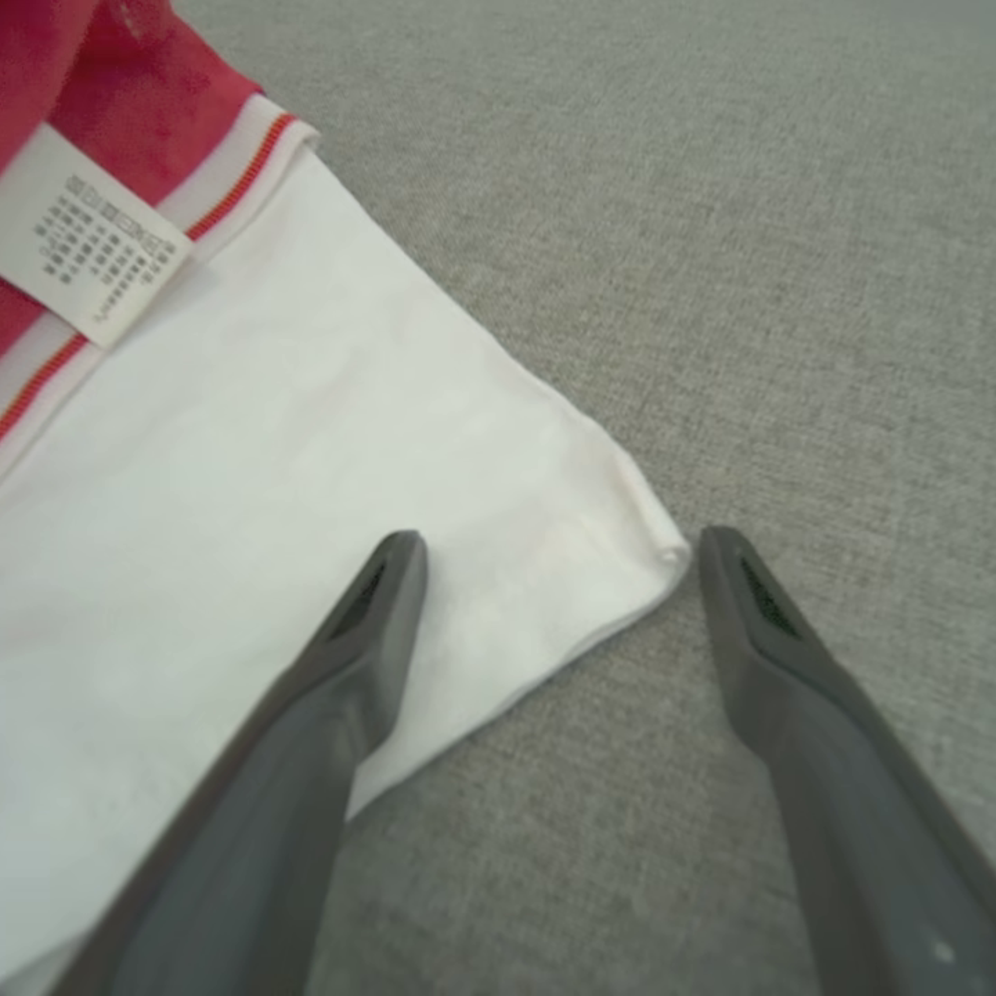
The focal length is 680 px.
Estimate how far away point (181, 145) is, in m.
0.132
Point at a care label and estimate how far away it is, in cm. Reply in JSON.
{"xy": [74, 228], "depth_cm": 11.5}
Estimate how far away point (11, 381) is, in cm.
11.6
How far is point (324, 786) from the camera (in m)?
0.072
